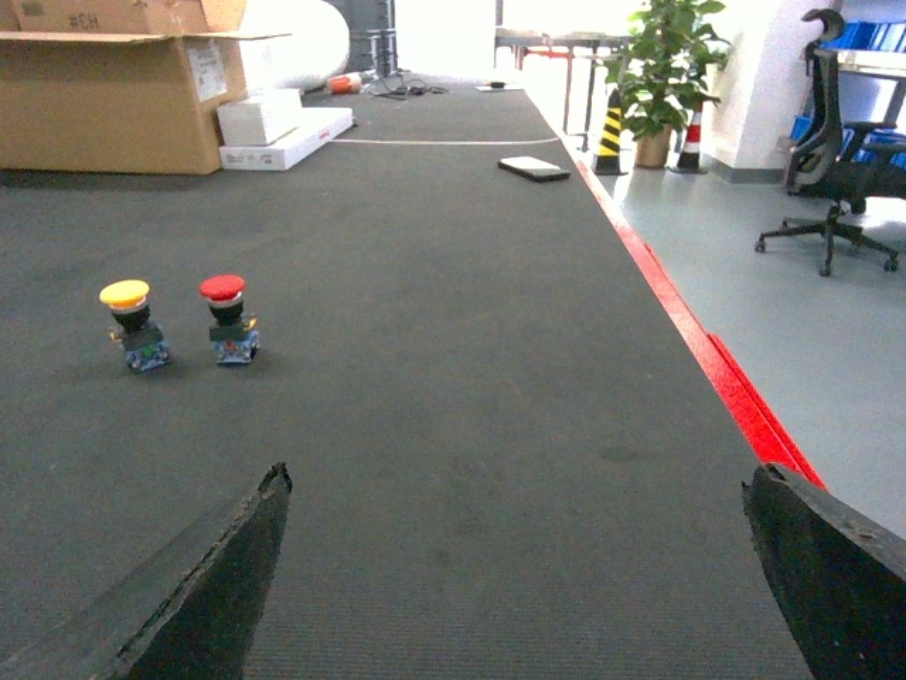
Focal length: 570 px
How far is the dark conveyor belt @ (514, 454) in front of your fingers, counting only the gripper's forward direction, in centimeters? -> 25.7
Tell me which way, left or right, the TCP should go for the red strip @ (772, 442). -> right
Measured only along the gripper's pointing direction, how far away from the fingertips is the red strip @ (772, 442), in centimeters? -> 27.7
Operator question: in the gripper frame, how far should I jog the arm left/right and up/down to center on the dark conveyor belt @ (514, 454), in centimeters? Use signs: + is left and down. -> -2.6, 21.1
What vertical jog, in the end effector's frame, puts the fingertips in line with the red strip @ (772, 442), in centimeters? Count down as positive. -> 21.5
